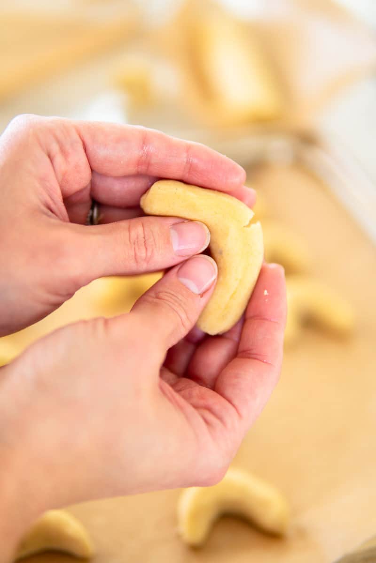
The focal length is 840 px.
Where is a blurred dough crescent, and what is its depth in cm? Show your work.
Location: (231, 502)
Opposite edges: (177, 513), (285, 500)
Size in pixels = sqrt((285 - 177)**2 + (513 - 500)**2) = 109 px
Physical size ~ 5.0 cm
Depth = focal length * physical size / size in pixels = 840 * 5.0 / 109 = 38.5 cm
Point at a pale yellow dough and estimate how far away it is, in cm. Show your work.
Location: (223, 244)
Opposite edges: (181, 182), (246, 306)
Size in pixels = sqrt((246 - 181)**2 + (306 - 182)**2) = 140 px
Physical size ~ 6.0 cm
Depth = focal length * physical size / size in pixels = 840 * 6.0 / 140 = 36.0 cm
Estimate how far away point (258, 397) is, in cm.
33.2
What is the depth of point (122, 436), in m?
0.291
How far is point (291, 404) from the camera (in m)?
0.444
